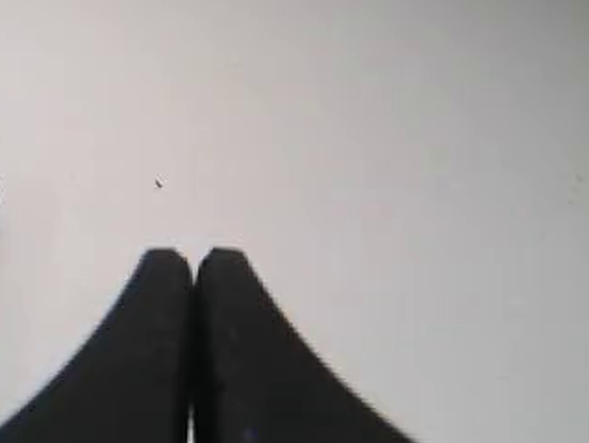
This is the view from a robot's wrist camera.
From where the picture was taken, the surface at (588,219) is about 40.3 cm away.
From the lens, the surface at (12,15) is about 52.6 cm away.
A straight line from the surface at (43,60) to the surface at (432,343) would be 26.9 cm long.
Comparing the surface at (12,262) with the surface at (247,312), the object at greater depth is the surface at (12,262).
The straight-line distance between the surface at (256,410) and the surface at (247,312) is 2.0 cm.
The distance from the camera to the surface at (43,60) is 48.8 cm.
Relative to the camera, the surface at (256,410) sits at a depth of 7.8 cm.
